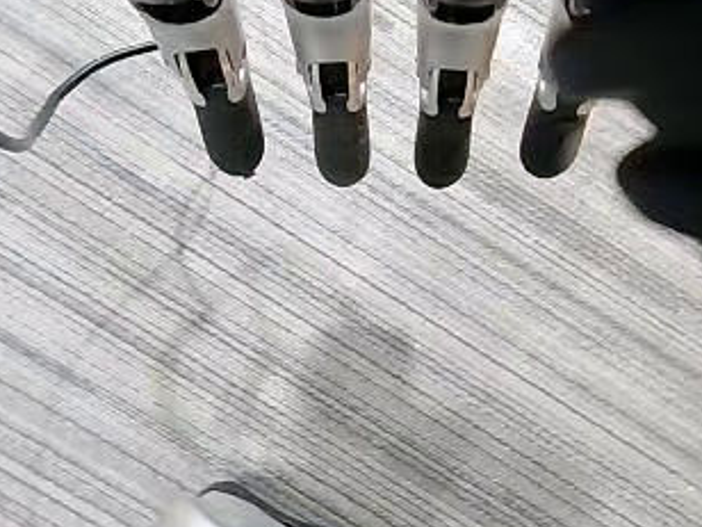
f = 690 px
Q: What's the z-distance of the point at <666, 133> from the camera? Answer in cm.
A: 6.0 centimetres
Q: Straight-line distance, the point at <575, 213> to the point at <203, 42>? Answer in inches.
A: 22.2 inches
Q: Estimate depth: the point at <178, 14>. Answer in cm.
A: 12.7 centimetres
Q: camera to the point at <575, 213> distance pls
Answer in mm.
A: 647 millimetres
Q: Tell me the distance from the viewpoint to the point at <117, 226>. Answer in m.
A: 0.582 metres
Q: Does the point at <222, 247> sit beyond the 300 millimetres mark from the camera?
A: Yes
